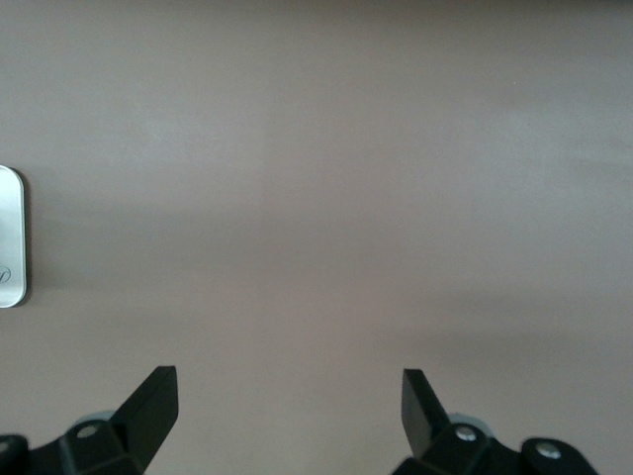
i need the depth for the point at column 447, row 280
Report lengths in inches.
about 23.2 in

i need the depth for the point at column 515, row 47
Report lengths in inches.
about 21.5 in

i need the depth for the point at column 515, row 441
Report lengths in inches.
about 24.3 in

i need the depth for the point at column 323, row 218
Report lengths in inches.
about 22.9 in

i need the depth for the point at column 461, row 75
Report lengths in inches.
about 21.8 in

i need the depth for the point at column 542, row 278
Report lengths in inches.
about 23.0 in

